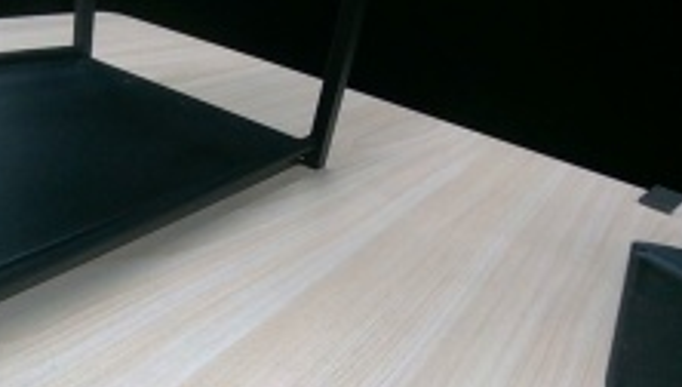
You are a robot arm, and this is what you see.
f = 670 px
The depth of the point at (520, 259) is 33 centimetres.
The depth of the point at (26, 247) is 23 centimetres.
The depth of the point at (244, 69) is 54 centimetres.
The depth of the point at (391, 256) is 30 centimetres.
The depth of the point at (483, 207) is 38 centimetres.
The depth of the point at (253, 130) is 39 centimetres.
